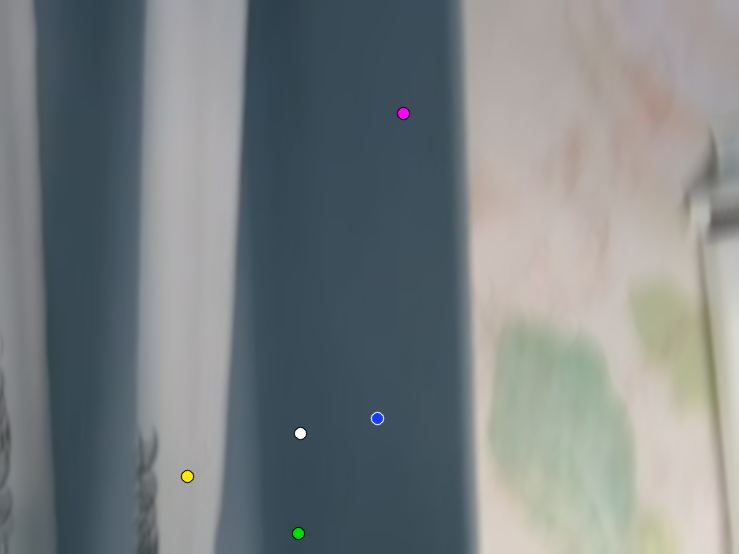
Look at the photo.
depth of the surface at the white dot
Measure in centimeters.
11.4
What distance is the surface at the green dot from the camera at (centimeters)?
11.6
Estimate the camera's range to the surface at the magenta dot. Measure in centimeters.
9.9
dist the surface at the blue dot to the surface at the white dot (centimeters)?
1.6
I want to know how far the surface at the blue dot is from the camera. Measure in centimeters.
10.3
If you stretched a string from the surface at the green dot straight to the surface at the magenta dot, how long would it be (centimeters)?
5.8
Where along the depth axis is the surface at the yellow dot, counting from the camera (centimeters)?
9.5
